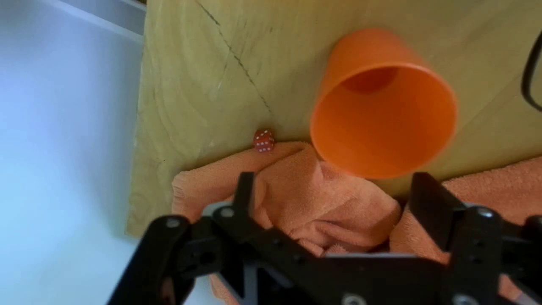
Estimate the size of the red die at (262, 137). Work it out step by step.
Real size ≈ 2.1 cm
Endpoints: (261, 129), (265, 151)
Size in the image = sqrt((265 - 261)^2 + (151 - 129)^2) = 22 px
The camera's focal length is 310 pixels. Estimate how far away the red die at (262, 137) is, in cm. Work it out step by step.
Depth = focal length * real size / size in the image = 310 * 2.1 / 22 = 29.6 cm
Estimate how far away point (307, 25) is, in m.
0.221
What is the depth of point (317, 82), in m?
0.249
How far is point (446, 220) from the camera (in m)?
0.130
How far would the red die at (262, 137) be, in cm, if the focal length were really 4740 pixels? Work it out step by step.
Depth = focal length * real size / size in the image = 4740 * 2.1 / 22 = 452.5 cm
